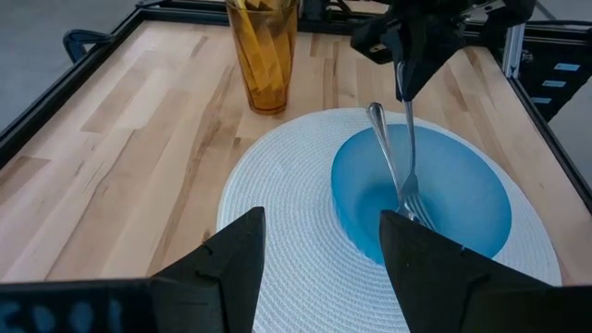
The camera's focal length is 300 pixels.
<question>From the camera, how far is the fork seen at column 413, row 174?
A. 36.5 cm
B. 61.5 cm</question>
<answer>A</answer>
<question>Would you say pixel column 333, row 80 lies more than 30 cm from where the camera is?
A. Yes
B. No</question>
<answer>A</answer>
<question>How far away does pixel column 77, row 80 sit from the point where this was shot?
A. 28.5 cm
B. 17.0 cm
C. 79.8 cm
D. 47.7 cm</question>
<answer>D</answer>
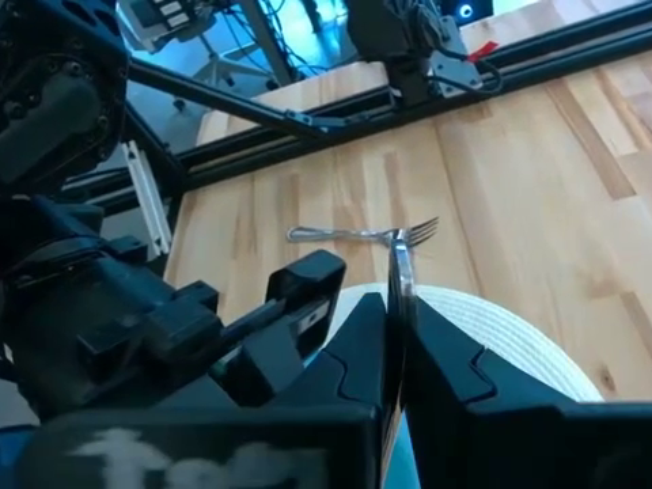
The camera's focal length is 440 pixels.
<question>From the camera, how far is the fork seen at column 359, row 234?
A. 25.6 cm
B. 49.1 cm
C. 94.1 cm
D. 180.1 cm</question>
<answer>B</answer>
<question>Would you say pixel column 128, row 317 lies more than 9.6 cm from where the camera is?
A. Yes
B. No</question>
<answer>A</answer>
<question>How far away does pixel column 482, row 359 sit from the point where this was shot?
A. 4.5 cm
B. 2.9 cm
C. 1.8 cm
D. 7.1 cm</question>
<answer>D</answer>
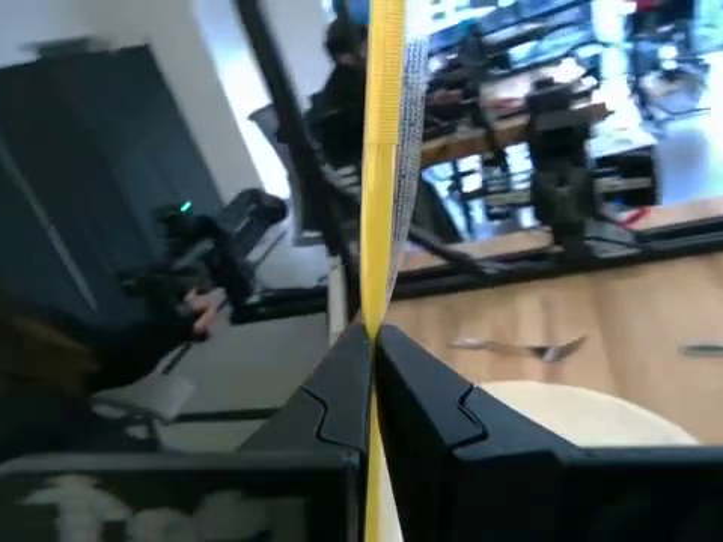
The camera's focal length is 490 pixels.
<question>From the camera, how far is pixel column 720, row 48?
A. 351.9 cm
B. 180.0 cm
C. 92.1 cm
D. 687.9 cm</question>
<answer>A</answer>
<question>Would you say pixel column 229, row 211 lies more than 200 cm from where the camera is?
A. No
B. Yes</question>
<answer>A</answer>
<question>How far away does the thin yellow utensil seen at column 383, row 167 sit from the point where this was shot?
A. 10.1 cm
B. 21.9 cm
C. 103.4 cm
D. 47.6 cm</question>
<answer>A</answer>
